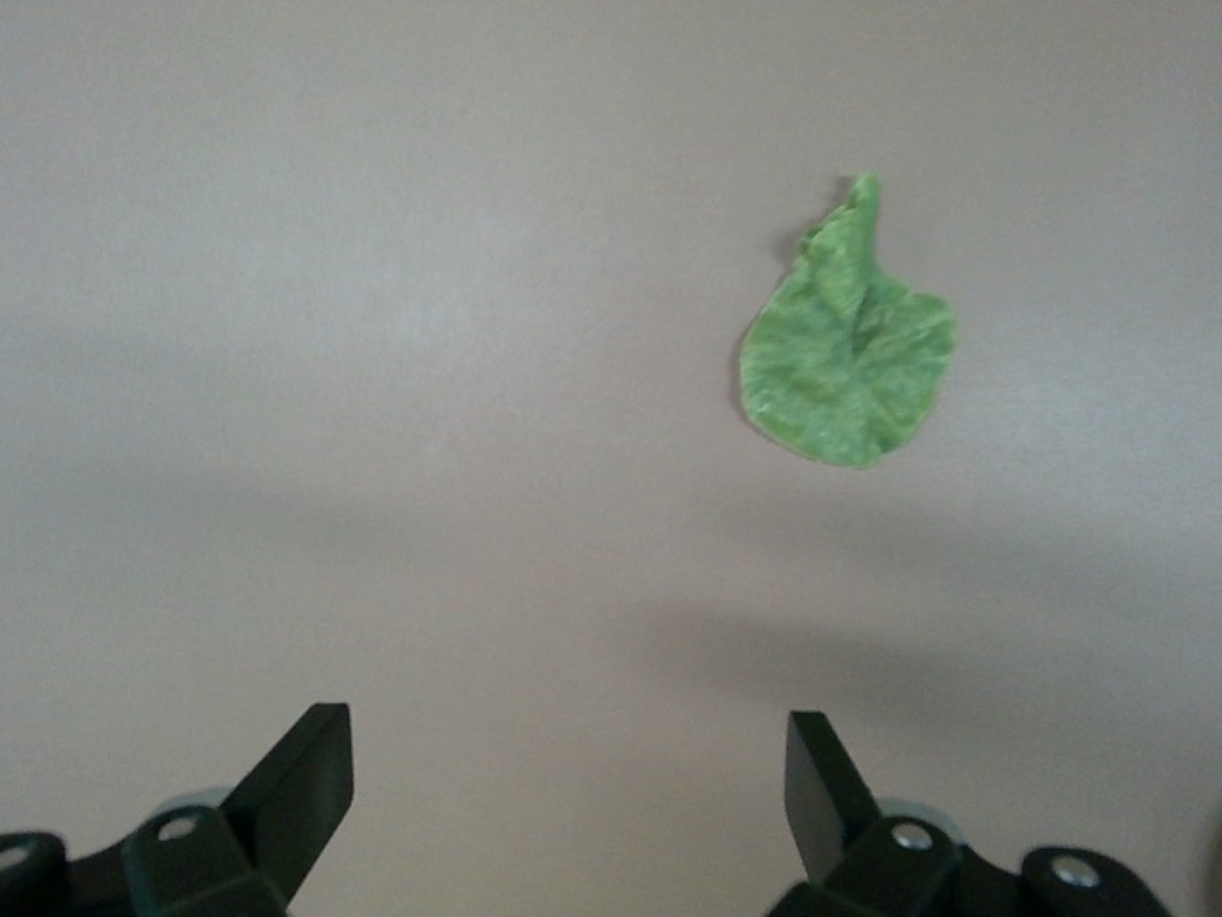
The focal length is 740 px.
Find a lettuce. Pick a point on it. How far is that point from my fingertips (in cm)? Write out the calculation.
Where the fingertips would meet: at (570, 746), depth ≈ 16.4 cm
Lettuce: at (850, 344), depth ≈ 38.7 cm
Forward = object depth - fingertip depth = 38.7 - 16.4 = 22.3 cm
Right of the fingertips ≈ 13.3 cm
Down from the fingertips ≈ -12.6 cm
Distance = √(forward² + right² + down²) = √(22.3² + 13.3² + (-12.6)²) = 28.9 cm
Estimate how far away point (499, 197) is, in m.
0.40
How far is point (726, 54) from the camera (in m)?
0.39
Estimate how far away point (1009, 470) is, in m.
0.40
